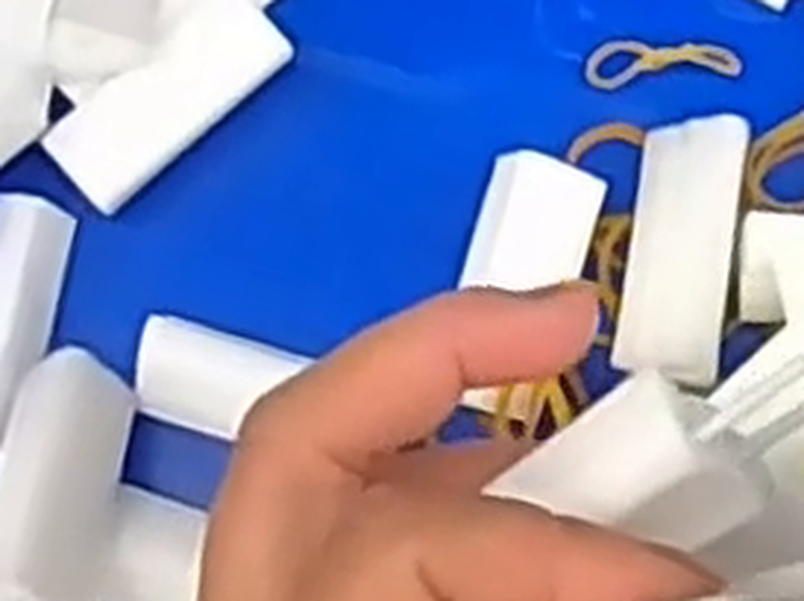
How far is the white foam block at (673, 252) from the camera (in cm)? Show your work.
Opposite edges: (720, 115), (683, 387)
Actual size ≈ 4.9 cm
Size in the image = √((720 - 683)² + (387 - 115)²) = 275 px
Focal length ≈ 1800 px
Distance from the camera = focal length × actual size / size in the image = 1800 × 4.9 / 275 = 32.1 cm
